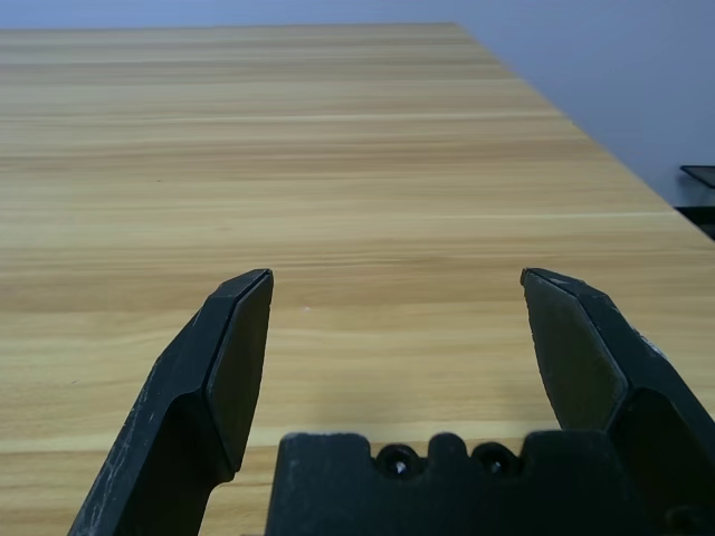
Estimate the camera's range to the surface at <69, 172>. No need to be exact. The surface at <69, 172> sits about 36cm away.
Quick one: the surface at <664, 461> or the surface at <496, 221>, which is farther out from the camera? I think the surface at <496, 221>.
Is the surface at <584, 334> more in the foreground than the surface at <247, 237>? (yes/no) yes
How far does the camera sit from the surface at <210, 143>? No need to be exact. Estimated at 42cm.
